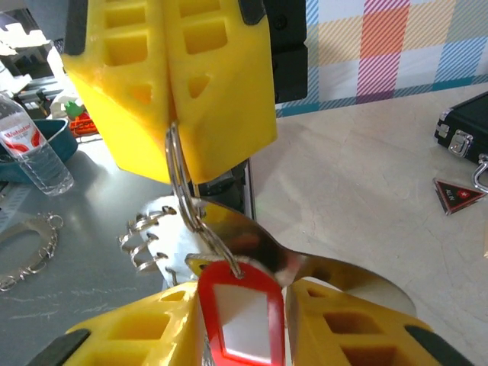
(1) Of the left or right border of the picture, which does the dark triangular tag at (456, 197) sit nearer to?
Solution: right
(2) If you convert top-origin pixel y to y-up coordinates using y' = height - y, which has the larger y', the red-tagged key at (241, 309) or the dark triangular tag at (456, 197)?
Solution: the dark triangular tag
